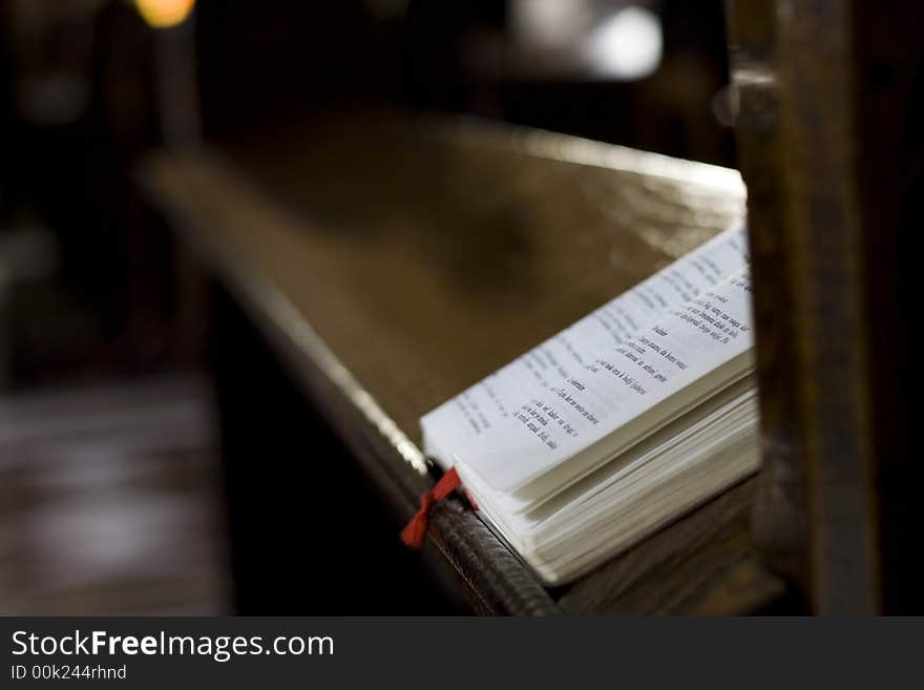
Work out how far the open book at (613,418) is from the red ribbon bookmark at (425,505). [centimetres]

11.3 cm

